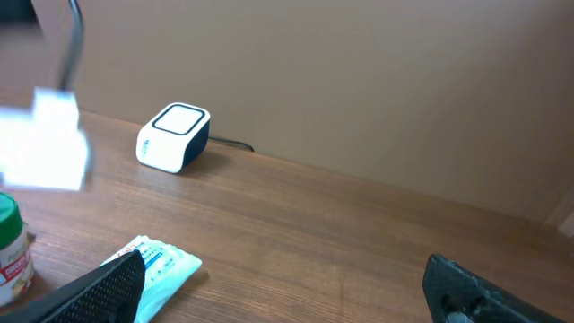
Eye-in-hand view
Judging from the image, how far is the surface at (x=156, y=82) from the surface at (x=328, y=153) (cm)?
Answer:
40.1 centimetres.
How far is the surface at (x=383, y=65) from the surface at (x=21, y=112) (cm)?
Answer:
73.4 centimetres.
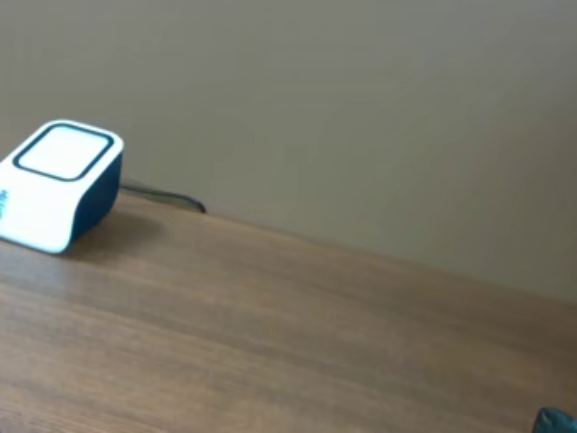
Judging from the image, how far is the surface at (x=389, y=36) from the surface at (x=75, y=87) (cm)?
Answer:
34.4 centimetres.
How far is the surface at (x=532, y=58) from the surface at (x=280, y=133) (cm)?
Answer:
26.0 centimetres.
